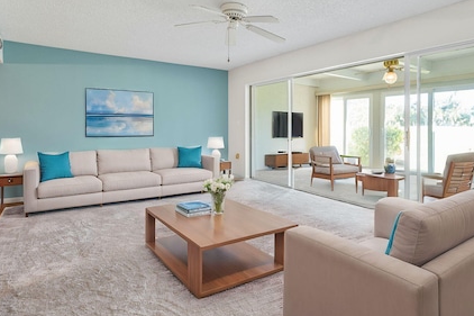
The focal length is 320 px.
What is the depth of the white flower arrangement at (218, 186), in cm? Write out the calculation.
Endpoints: (203, 183), (233, 183)
True size ≈ 28.7 cm
Size in pixels = 233 - 203 = 30 px
Depth = focal length * true size / size in pixels = 320 * 28.7 / 30 = 306.1 cm
